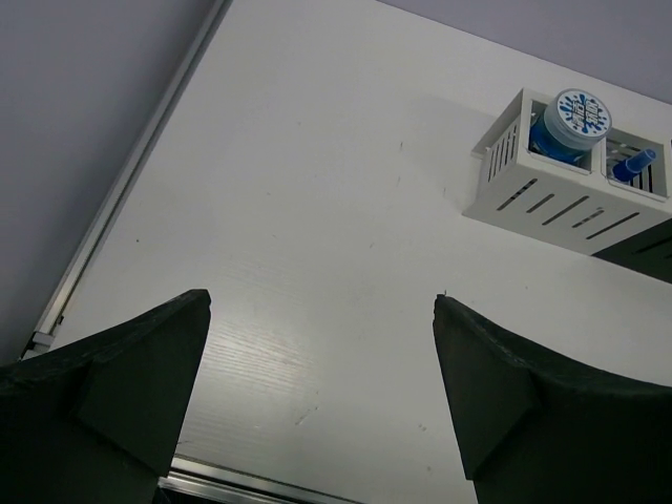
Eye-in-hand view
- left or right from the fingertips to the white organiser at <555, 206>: right
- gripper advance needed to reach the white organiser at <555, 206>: 26.6 centimetres
